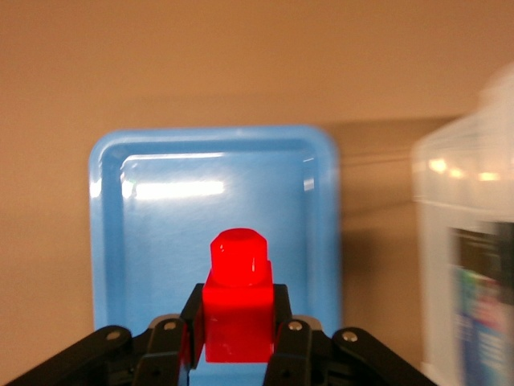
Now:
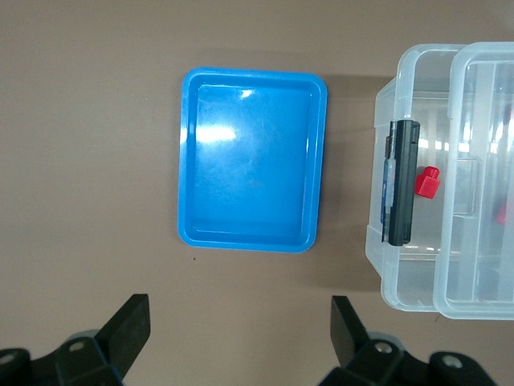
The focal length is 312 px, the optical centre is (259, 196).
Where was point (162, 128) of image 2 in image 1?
[68, 231]
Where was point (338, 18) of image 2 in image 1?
[338, 34]
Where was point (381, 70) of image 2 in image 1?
[416, 109]
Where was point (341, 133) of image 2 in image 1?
[363, 214]
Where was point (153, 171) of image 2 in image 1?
[58, 303]
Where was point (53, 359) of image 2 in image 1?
on the gripper
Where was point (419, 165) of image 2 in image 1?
hidden
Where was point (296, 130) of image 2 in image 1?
[289, 217]
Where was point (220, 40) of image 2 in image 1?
[152, 85]
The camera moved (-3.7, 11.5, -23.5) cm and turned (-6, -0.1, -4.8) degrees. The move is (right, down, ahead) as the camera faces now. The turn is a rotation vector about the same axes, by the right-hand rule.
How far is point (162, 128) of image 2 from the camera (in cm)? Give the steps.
Same point in image 1: (68, 231)
Lens distortion: small
Without the rotation = (68, 231) rotated by (6, 0.1, 4.8) degrees = (69, 182)
Disparity in x = 69 - 162 = -93 px
Pixels from centre = 69 - 259 = -190 px
Depth = (focal length * move right - pixels from centre * move ahead) / disparity = (312 * (-3.7) - (-190) * (-23.5)) / (-93) = (-1154.4 - 4465) / (-93) = -5619.4 / (-93) = 60.4 cm
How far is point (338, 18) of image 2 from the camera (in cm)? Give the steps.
Same point in image 1: (338, 34)
Lens distortion: small
Without the rotation = (338, 34) rotated by (6, 0.1, 4.8) degrees = (359, -2)
Disparity in x = 359 - 338 = 21 px
Pixels from centre = 359 - 259 = 100 px
Depth = (focal length * move right - pixels from centre * move ahead) / disparity = (312 * (-3.7) - 100 * (-23.5)) / 21 = (-1154.4 - (-2350)) / 21 = 1195.6 / 21 = 56.9 cm
